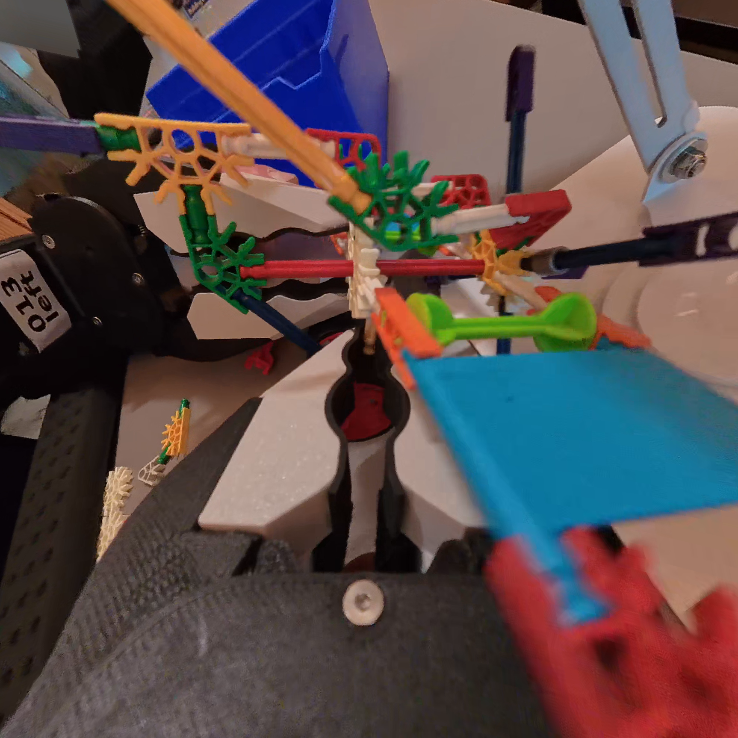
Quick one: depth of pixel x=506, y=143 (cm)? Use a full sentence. Along the camera's viewing axis, pixel x=506, y=143 is 24.0cm out.
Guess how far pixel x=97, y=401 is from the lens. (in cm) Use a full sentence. Pixel x=97, y=401 is at a depth of 32.8cm.
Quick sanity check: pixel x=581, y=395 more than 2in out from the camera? Yes.
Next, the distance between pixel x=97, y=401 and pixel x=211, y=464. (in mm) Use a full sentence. The estimated distance from pixel x=211, y=464 to pixel x=97, y=401 is 339mm.
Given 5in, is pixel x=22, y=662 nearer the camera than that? No.
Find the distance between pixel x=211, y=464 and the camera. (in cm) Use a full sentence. The depth of pixel x=211, y=464 is 7.5cm.
